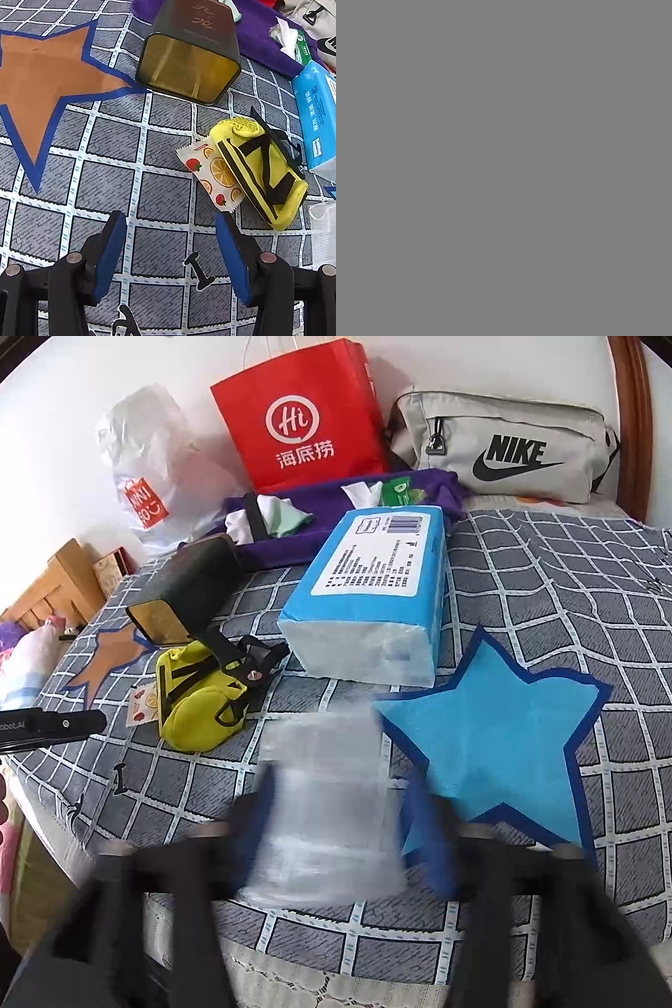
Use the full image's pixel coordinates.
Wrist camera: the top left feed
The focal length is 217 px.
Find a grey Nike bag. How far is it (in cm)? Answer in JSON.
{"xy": [332, 36], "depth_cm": 34.2}
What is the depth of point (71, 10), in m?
0.204
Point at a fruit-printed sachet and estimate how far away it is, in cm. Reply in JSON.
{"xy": [209, 170], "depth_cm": 16.3}
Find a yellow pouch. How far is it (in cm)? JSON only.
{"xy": [262, 170], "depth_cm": 17.2}
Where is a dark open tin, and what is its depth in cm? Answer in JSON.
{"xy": [192, 57], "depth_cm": 15.4}
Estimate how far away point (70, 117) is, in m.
0.153
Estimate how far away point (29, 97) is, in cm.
14.7
